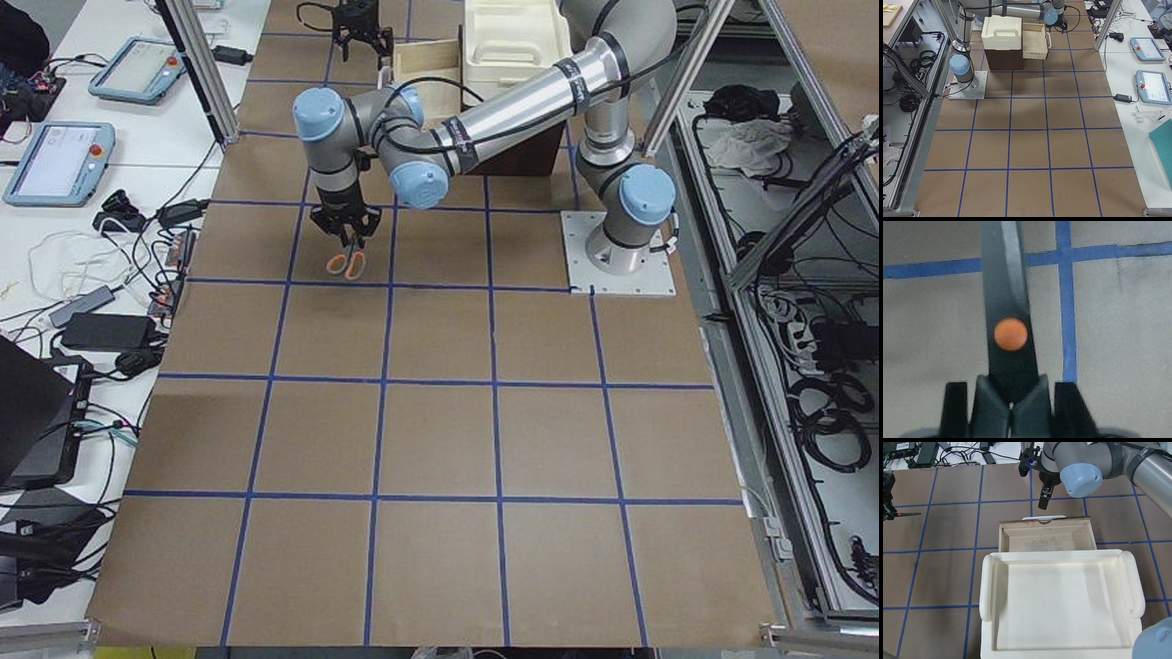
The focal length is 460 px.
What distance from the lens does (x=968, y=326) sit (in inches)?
12.36

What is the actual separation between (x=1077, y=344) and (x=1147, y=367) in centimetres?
5.4

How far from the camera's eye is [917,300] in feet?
0.998

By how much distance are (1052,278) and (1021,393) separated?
0.180 meters

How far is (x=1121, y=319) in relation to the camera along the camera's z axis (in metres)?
0.329

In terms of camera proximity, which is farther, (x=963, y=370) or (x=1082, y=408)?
(x=963, y=370)

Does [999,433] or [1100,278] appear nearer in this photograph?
[999,433]

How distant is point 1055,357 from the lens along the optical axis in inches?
13.09

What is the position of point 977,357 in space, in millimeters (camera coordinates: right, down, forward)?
(-34, 20, 321)

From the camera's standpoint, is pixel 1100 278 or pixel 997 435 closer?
pixel 997 435

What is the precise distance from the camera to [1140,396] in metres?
0.346

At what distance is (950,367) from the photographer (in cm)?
31.9

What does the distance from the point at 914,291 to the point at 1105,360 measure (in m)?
0.142

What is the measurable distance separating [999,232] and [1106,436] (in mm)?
66

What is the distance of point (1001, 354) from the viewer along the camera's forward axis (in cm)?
14.6

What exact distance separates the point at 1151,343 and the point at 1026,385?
8.21 inches

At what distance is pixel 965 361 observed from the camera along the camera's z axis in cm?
32.0

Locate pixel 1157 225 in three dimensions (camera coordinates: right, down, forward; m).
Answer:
(0.086, -0.070, 0.315)

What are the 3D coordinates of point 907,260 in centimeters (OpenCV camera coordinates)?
(-7.8, -4.5, 29.3)

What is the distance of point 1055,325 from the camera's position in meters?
0.325

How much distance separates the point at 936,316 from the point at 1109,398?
137 millimetres
